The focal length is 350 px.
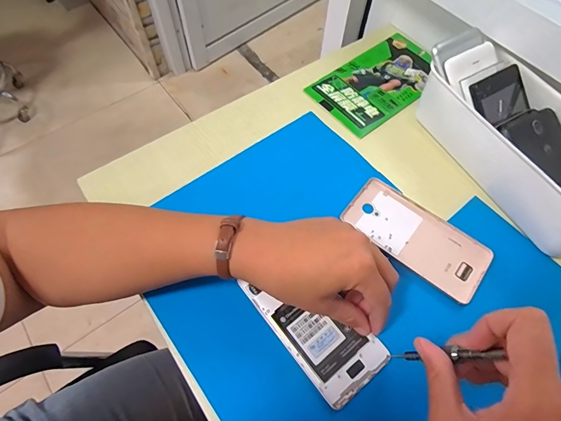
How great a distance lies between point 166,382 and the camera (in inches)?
18.09

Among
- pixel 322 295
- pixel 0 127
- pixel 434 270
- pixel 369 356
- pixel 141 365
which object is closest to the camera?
pixel 322 295

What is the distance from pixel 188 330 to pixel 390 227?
230 millimetres

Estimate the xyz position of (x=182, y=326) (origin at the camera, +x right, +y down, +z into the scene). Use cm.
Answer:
(-9.2, 10.9, 32.5)

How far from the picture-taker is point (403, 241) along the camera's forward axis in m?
0.363

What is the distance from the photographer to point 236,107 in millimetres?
453

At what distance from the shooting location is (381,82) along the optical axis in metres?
0.472

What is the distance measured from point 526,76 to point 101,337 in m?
1.131

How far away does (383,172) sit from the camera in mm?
410

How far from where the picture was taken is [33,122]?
1.332 m

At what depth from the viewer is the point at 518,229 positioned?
37.7 cm

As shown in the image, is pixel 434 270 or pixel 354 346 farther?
pixel 434 270

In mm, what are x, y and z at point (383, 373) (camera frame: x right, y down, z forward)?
(90, 142, 301)

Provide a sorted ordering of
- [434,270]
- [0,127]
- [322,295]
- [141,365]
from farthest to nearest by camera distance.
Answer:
[0,127]
[141,365]
[434,270]
[322,295]

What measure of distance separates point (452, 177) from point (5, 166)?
1513 mm

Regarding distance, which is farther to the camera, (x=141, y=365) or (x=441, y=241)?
(x=141, y=365)

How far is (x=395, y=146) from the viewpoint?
1.396 ft

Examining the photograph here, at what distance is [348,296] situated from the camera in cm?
32.5

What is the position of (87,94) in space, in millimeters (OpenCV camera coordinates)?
(-753, -453, 1351)

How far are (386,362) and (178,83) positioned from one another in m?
1.484

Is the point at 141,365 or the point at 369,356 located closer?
the point at 369,356

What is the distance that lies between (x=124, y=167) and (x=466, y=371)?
387 millimetres

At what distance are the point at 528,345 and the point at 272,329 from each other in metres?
0.196
